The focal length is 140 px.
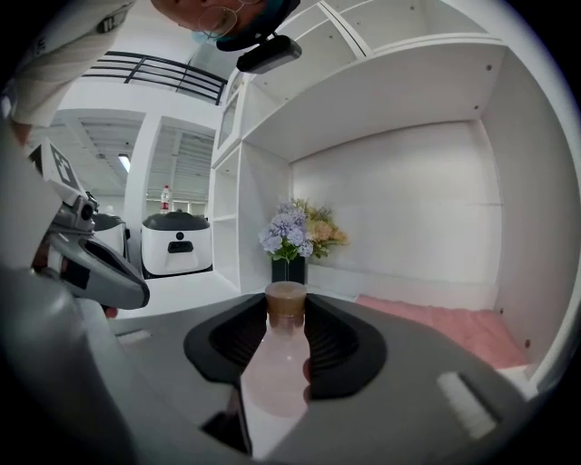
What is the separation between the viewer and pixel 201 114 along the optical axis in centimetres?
149.5

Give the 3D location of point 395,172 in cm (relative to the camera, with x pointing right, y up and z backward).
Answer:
(37.6, 20.8, -40.2)

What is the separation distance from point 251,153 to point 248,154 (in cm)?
2.2

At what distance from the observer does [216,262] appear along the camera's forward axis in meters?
0.729

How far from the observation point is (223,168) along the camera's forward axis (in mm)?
668

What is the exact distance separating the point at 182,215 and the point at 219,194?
54.0 cm

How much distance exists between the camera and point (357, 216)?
51.3 centimetres

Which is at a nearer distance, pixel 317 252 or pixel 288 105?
pixel 288 105

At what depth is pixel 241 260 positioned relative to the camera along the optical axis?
19.75 inches

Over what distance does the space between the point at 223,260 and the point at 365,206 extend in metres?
0.784

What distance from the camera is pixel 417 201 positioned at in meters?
0.363

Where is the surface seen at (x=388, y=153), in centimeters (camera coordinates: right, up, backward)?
(36.2, 28.6, -40.8)

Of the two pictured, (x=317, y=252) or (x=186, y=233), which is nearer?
(x=317, y=252)

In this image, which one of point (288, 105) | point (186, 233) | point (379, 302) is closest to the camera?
point (288, 105)

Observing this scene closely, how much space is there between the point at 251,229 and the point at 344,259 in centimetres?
40.9

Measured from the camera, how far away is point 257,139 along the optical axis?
0.480 metres

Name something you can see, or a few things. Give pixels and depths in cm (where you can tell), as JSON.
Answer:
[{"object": "pale pink bottle", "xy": [277, 381]}, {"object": "white appliance", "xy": [177, 241], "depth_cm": 89.7}]

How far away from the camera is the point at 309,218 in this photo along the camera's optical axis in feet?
1.823
